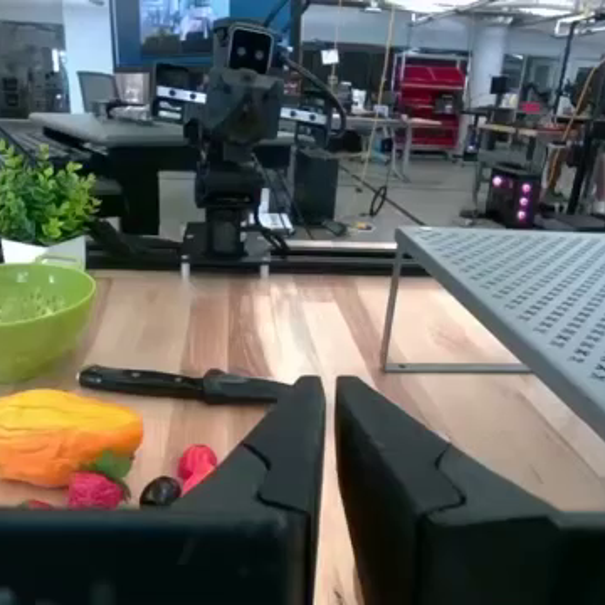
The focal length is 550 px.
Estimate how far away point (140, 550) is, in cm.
3.6
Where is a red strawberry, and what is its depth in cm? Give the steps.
Location: (96, 493)
Edge pixels: (70, 490), (127, 492)
Span in pixels = sqrt((127 - 70)^2 + (492 - 490)^2) = 57 px
Actual span ≈ 3.1 cm
Depth = focal length * actual span / span in pixels = 550 * 3.1 / 57 = 29.9 cm
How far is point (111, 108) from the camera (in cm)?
124.7
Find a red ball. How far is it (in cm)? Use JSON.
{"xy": [197, 456], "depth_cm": 34.6}
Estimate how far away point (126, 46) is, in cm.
126.3
